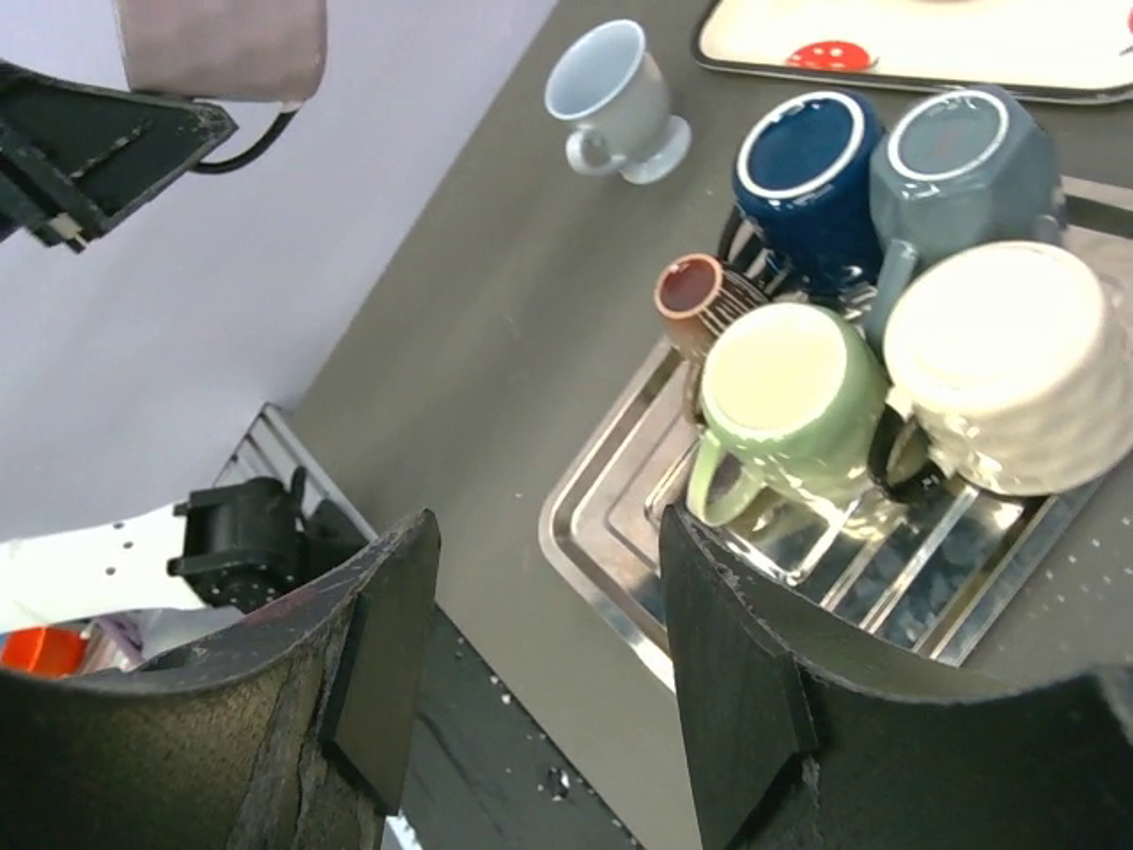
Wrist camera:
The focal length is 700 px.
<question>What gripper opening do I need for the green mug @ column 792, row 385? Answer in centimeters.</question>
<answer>Probably around 8.0 cm.</answer>
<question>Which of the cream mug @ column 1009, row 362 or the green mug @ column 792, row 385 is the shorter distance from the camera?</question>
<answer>The cream mug is closest.</answer>
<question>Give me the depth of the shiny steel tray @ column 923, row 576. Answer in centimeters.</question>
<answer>34.4 cm.</answer>
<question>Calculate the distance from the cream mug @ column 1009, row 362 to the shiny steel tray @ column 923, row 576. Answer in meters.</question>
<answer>approx 0.124 m</answer>
